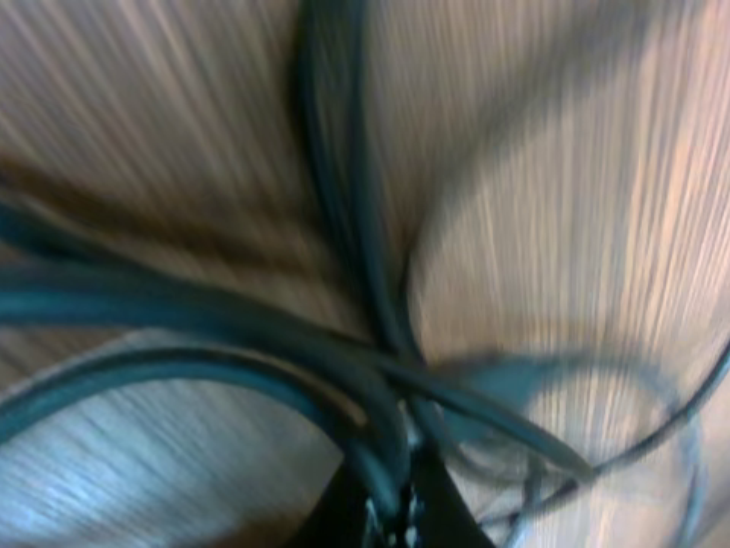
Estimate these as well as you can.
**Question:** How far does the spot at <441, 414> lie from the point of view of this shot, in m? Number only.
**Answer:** 0.103

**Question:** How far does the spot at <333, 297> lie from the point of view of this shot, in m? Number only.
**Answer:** 0.075

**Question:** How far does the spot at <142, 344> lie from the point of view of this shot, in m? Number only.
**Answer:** 0.064

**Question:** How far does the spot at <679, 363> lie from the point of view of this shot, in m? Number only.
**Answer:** 0.154

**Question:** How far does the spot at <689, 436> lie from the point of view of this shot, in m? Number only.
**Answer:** 0.207

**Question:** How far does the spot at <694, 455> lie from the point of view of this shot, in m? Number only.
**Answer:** 0.228

